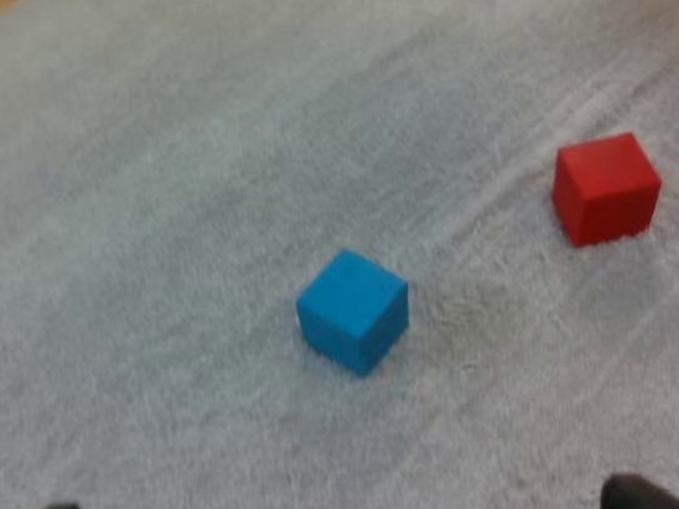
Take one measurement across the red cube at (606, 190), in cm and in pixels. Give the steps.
Real size ≈ 5.2 cm
Edge pixels: (595, 140), (617, 238)
Size in the image = √((617 - 595)² + (238 - 140)²) = 100 px
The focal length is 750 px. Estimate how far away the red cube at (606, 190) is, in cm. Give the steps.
Distance from the camera = focal length · real size / size in the image = 750 · 5.2 / 100 = 39.0 cm
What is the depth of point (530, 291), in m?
0.40
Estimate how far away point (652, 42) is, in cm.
47.1
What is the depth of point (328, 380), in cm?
39.7
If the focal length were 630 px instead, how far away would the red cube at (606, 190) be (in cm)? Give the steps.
Distance from the camera = focal length · real size / size in the image = 630 · 5.2 / 100 = 32.8 cm
